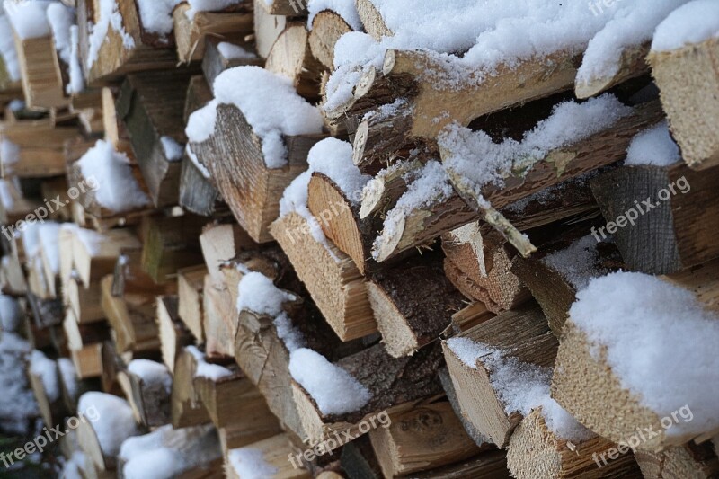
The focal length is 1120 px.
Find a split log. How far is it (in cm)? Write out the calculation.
Location: (519, 185)
Edges: (377, 247), (660, 118)
Size in pixels = √((660 − 377)² + (247 − 118)²) = 311 px
Real size ≈ 25.0 cm
Depth = focal length × real size / size in pixels = 1120 × 25.0 / 311 = 90.0 cm
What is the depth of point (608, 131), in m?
0.90
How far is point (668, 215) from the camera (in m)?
0.85
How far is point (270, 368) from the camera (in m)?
1.30
